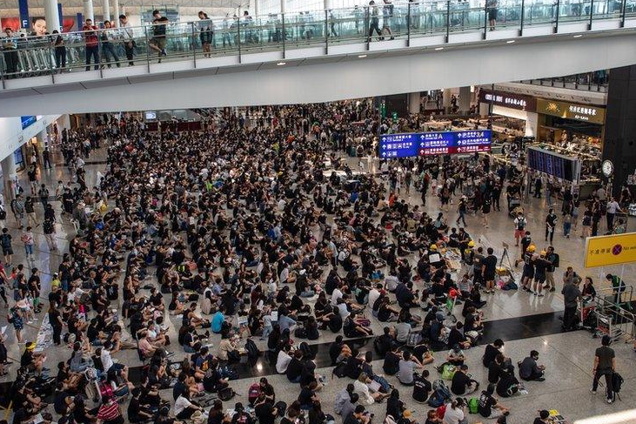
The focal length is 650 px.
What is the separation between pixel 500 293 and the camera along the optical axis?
693 inches

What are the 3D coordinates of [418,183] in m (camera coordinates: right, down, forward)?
(4.77, -1.35, 30.94)

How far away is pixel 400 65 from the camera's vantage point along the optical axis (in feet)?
66.0

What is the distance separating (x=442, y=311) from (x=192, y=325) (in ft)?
20.0

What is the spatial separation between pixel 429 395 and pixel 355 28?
10650 mm

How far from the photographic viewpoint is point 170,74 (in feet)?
59.5

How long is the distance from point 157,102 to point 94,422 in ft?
32.7

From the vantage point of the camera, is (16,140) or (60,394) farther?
(16,140)

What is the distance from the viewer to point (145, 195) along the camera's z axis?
27.7 metres

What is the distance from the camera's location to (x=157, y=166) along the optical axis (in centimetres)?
3542

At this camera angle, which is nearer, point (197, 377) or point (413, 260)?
point (197, 377)

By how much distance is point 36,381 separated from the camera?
12355 mm

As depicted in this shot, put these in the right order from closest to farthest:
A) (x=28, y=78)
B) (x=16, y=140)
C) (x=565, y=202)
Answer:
(x=28, y=78) < (x=565, y=202) < (x=16, y=140)

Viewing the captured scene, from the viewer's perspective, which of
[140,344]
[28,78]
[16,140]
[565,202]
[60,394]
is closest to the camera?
[60,394]

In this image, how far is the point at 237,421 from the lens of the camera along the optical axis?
35.7 feet

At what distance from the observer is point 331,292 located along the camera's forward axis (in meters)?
17.1

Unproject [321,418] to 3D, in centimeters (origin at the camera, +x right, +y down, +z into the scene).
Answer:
(6, 358, 1119)

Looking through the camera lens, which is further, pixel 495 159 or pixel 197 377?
pixel 495 159

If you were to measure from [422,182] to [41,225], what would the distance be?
54.7 ft

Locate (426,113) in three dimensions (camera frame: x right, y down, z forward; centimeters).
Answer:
(840, -759, 5070)

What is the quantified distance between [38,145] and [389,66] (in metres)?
30.0

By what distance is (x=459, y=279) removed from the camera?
18.2 metres

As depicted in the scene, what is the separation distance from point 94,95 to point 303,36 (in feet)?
20.0
